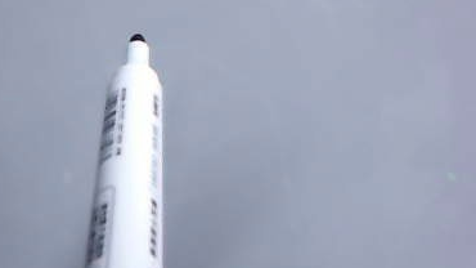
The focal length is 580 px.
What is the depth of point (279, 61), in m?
0.273
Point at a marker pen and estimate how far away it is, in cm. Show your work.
Location: (120, 237)
Opposite edges: (90, 230), (162, 240)
Apparent size = sqrt((162 - 90)^2 + (240 - 230)^2) = 73 px
Real size: about 1.3 cm
Depth = focal length * real size / apparent size = 580 * 1.3 / 73 = 10.3 cm
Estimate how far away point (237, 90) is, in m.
0.278
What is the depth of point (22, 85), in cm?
30.9
